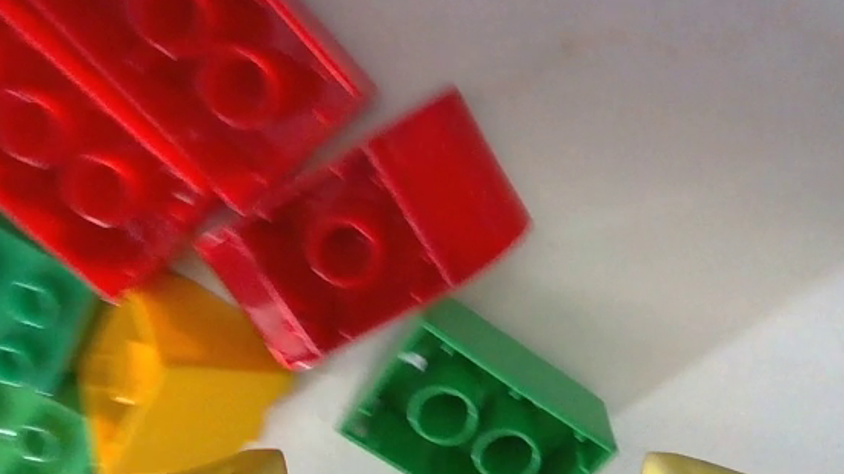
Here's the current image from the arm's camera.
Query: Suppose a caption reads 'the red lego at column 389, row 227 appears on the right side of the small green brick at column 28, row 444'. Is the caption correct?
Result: yes
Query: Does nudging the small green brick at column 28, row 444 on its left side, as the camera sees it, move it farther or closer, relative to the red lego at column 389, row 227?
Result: closer
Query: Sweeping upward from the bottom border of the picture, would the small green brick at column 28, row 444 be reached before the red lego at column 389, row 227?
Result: yes
